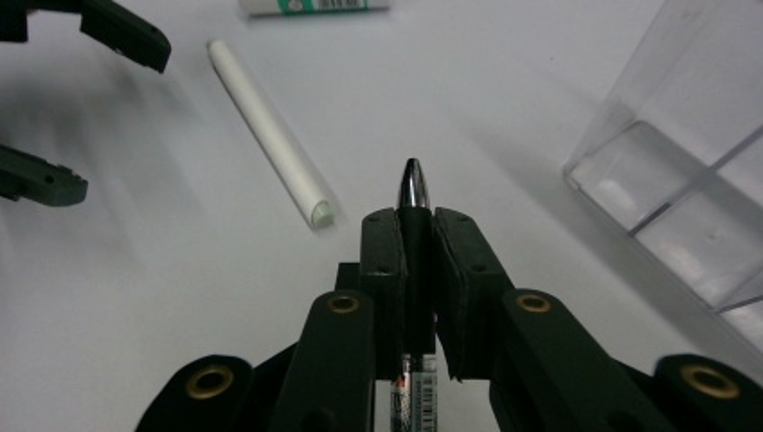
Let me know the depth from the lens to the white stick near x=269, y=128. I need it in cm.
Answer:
The depth is 20 centimeters.
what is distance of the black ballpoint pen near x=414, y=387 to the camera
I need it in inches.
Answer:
It's roughly 3 inches from the lens.
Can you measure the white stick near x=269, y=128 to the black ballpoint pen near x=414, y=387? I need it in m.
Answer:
Best guess: 0.16 meters.
